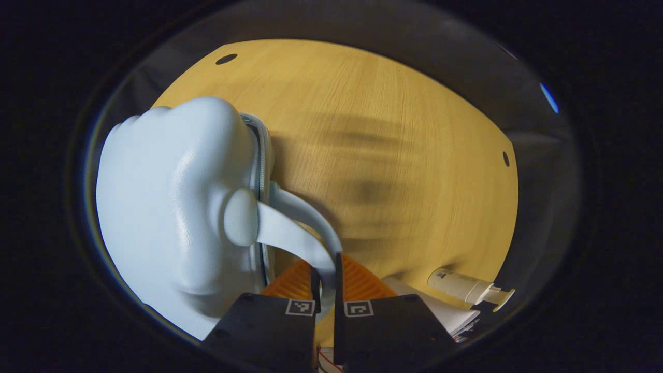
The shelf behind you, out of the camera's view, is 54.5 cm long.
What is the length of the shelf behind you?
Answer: The shelf behind me is 54.5 cm long.
How far is the wooden table at (393, 145) from the spot at pixel (276, 238)? Tell me briefly.
Answer: Looks like 8.8 inches.
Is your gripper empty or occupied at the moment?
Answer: Occupied
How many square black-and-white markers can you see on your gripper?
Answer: Two
Given the spot at pixel (276, 238) and the spot at pixel (344, 179), return the one farther from the camera. Tell me briefly.
Answer: I'd go with the spot at pixel (344, 179).
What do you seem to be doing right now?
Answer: I seem to be gripping the pale blue case by its strap-like handle, perhaps to move or lift it.
